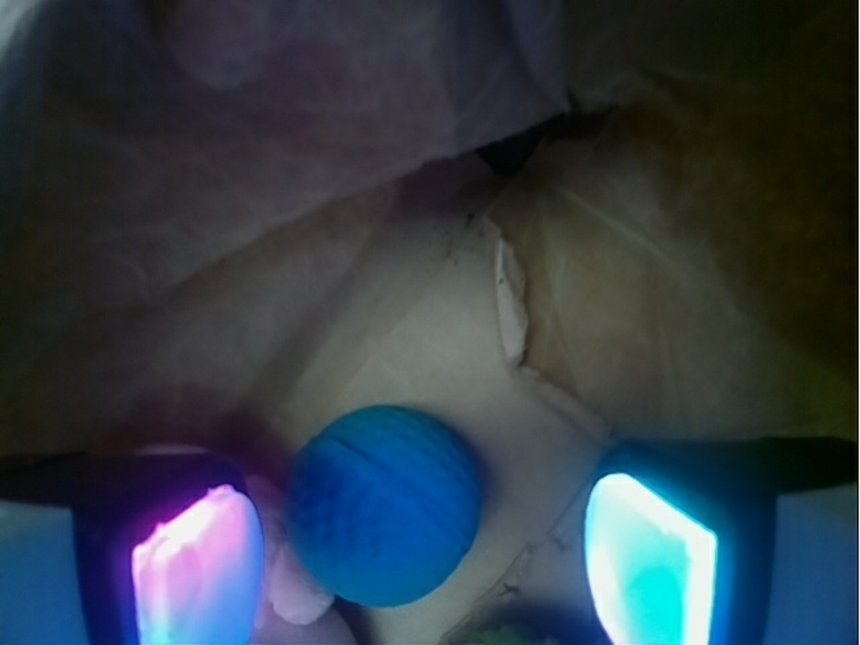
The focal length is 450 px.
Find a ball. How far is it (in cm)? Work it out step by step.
Location: (384, 503)
Edges: (384, 406), (384, 606)
Span in pixels = 606 - 406 = 200 px
Physical span: about 3.9 cm
Depth = focal length * physical span / span in pixels = 450 * 3.9 / 200 = 8.8 cm
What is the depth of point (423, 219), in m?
0.12
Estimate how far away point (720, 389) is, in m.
0.11
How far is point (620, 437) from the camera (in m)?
0.11
